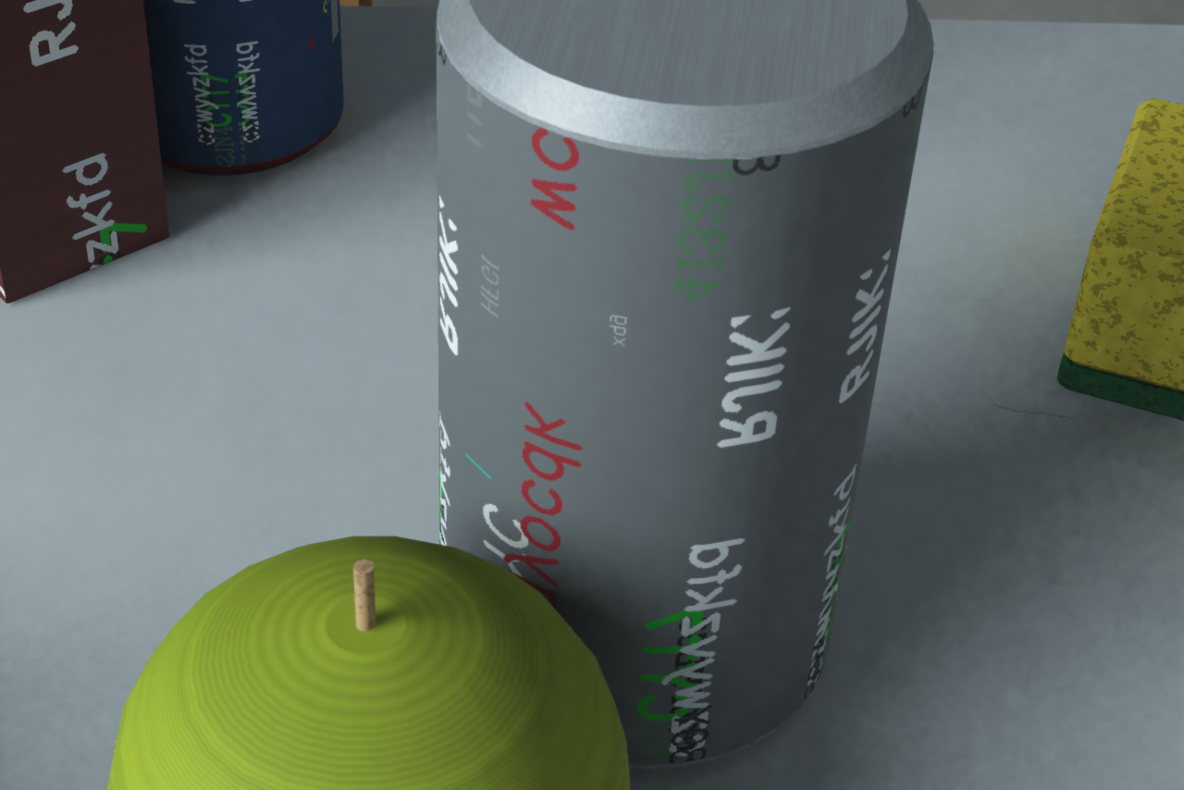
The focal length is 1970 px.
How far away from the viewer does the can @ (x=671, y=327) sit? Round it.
10 inches
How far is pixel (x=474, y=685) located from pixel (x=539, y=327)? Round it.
2 inches
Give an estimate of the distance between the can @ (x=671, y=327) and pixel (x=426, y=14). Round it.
11 inches
